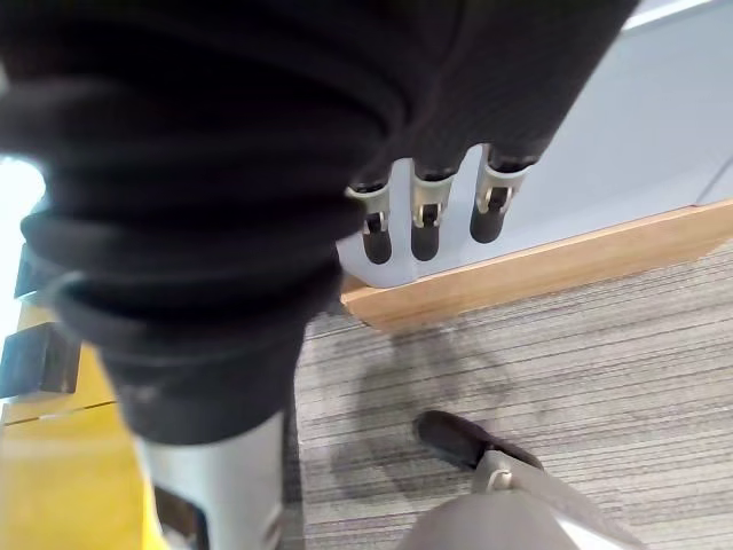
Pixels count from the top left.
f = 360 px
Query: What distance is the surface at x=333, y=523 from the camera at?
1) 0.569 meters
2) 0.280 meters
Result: 1
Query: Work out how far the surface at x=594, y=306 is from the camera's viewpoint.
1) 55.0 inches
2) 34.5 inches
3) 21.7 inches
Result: 3
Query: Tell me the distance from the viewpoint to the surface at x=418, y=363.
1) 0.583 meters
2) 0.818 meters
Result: 1
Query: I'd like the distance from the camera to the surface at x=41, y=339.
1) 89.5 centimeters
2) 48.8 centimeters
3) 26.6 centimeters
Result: 2
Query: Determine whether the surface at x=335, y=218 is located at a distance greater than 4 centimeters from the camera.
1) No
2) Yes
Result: 2
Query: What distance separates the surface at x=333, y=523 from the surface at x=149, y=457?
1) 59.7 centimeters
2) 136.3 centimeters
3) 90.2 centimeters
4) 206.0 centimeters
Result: 1
